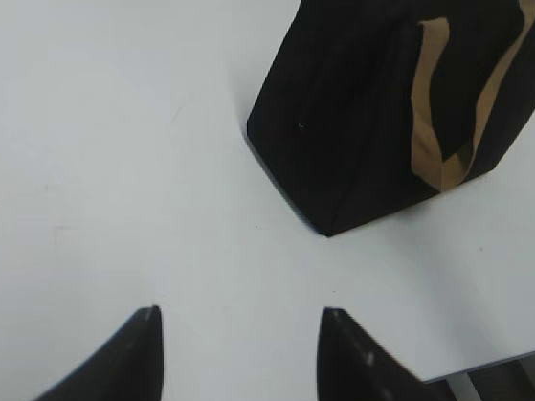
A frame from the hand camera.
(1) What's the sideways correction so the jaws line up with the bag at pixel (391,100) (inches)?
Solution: 4.1 inches right
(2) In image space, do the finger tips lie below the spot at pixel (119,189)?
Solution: yes
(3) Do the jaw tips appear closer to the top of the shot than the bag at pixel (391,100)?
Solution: no
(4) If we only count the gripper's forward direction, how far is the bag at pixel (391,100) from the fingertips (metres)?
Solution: 0.232 metres
